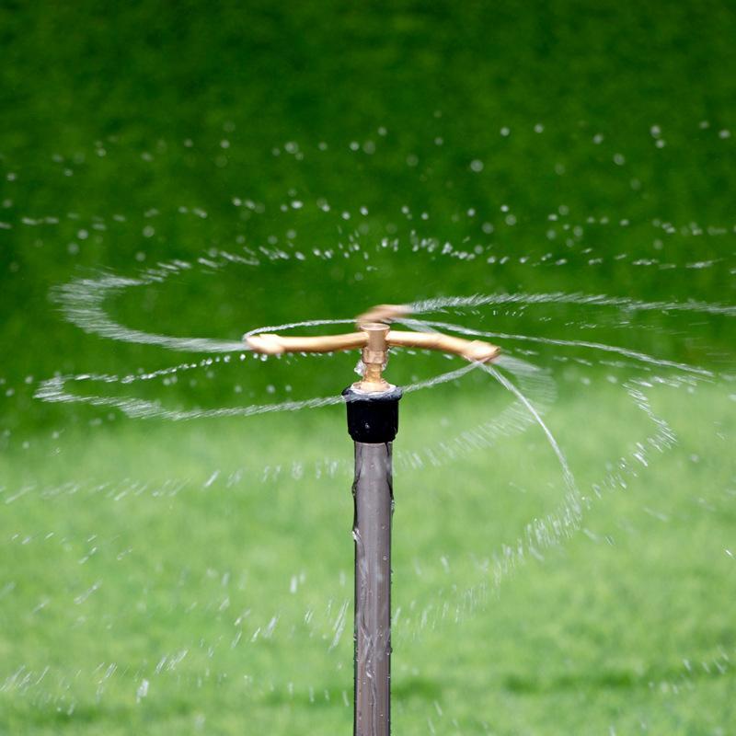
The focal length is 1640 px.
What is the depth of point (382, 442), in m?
0.935
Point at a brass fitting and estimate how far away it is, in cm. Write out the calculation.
Pixel: (375, 345)
Endpoints: (245, 341), (499, 349)
Size in pixels = √((499 - 245)² + (349 - 341)²) = 254 px
True size ≈ 14.5 cm
Distance from the camera = focal length × true size / size in pixels = 1640 × 14.5 / 254 = 93.6 cm
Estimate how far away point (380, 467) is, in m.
0.939
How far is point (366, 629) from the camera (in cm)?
97.0
